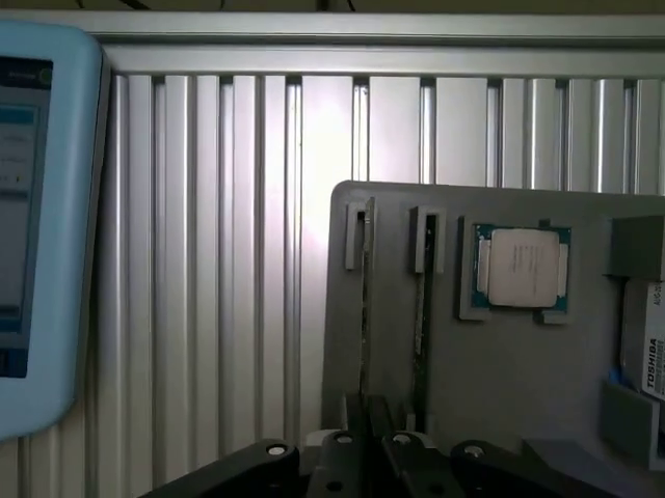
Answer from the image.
Query: farther from camera: the pale blue tablet at (42, 208) or the spot at pixel (556, 172)?
Result: Of the pale blue tablet at (42, 208) and the spot at pixel (556, 172), the one farther from the camera is the spot at pixel (556, 172).
Query: Tell me the distance between the camera and the grey fixture at (499, 385). A rough figure will do.
Result: The distance from the camera to the grey fixture at (499, 385) is 24 cm.
Query: How far are the pale blue tablet at (42, 208) and the slatted aluminium table at (230, 260) from each other? A rough figure will do.
Result: The vector from the pale blue tablet at (42, 208) to the slatted aluminium table at (230, 260) has a length of 10 cm.
Query: depth from camera for the Toshiba drive at (649, 354)
A rough figure will do.
Result: From the lens, the Toshiba drive at (649, 354) is about 21 cm away.
